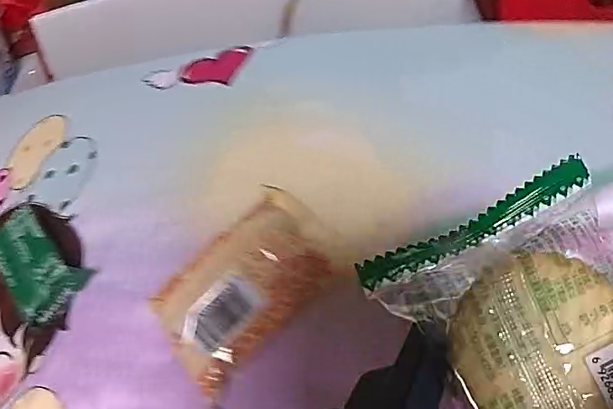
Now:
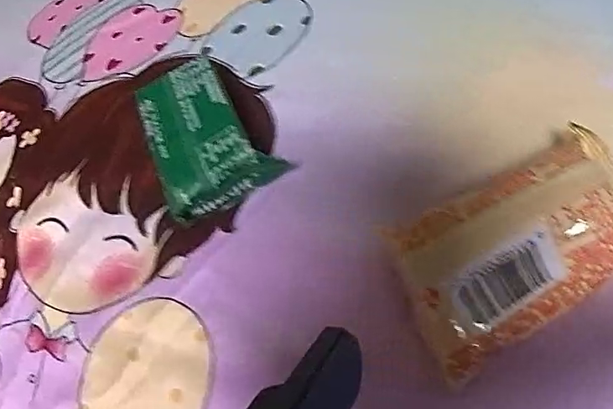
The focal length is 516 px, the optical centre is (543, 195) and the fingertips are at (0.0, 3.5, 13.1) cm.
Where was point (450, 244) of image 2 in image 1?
[183, 298]
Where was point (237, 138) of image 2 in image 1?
[54, 260]
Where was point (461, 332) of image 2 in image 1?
[204, 360]
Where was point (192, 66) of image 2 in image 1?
[18, 214]
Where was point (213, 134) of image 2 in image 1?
[39, 261]
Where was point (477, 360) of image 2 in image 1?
[220, 379]
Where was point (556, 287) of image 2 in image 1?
[261, 313]
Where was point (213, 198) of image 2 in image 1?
[48, 307]
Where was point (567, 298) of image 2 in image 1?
[273, 319]
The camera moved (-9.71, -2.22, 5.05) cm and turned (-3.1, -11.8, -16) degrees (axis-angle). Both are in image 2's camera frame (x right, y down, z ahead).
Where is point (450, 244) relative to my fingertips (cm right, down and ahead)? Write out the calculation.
Same point in image 1: (183, 298)
Lens distortion: too large to triangulate
Depth ≈ 17.0 cm
Right of the camera = (x − centre x) × depth / focal length = (450 − 543) × 17.0 / 516 = -3.1 cm
Down from the camera = (y − centre y) × depth / focal length = (244 − 195) × 17.0 / 516 = 1.6 cm
From the fingertips = (right, down, depth) − fingertips = (-3.1, 1.6, 17.0) − (0.0, 3.5, 13.1) = (-3.1, -1.9, 3.9) cm
Between the fingers? no
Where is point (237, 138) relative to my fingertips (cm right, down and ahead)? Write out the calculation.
Same point in image 1: (54, 260)
Lens distortion: too large to triangulate
Depth ≈ 18.0 cm
Right of the camera ≈ -12.3 cm
Down from the camera ≈ -2.3 cm
From the fingertips = (right, down, depth) − fingertips = (-12.3, -2.3, 18.0) − (0.0, 3.5, 13.1) = (-12.3, -5.8, 4.9) cm
Between the fingers? no
